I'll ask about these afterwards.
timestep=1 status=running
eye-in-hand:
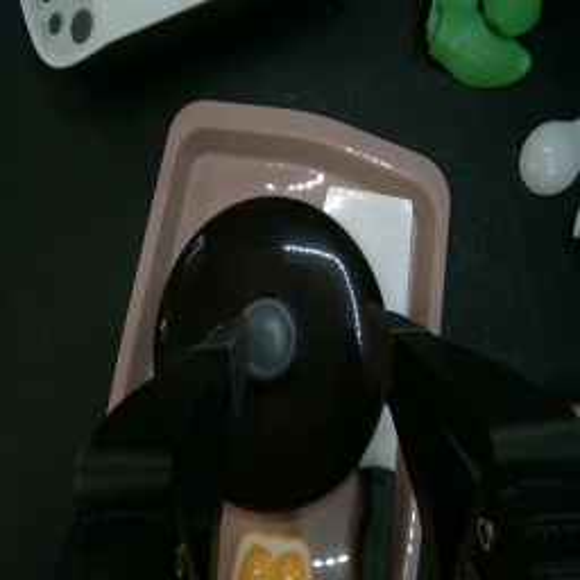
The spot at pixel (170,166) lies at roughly 7.7 inches from the camera.
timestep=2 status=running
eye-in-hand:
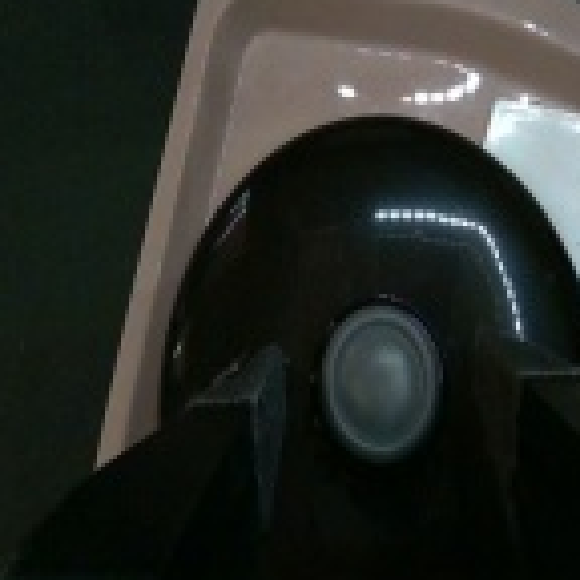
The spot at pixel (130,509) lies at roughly 3.3 inches from the camera.
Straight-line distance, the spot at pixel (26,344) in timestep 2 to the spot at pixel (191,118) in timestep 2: 3.0 inches.
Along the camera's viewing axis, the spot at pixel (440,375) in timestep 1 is 3.6 inches out.
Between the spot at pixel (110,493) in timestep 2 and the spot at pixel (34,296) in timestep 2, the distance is 5.2 inches.
